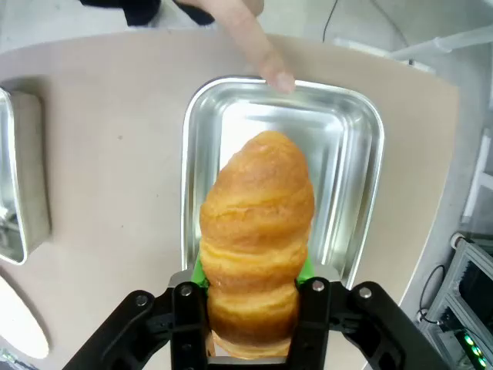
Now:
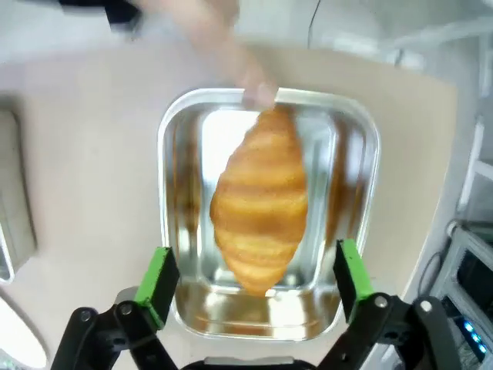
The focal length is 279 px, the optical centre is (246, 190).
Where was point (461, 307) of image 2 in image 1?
[462, 320]
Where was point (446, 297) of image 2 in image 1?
[448, 309]
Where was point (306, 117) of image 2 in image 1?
[319, 111]
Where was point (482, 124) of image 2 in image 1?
[488, 137]
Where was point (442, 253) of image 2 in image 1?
[445, 265]
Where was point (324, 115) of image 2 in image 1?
[335, 109]
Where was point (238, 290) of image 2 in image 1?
hidden
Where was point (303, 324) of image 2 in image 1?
hidden
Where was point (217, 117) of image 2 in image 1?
[237, 109]
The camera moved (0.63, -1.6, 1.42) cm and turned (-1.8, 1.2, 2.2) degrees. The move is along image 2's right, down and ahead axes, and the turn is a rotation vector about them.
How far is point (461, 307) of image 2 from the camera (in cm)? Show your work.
Match in image 1: (462, 320)
Lens distortion: too large to triangulate
Depth by eye ≈ 96.0 cm
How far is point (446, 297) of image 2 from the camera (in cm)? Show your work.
Match in image 1: (448, 309)
Lens distortion: too large to triangulate
Depth by eye ≈ 109.5 cm
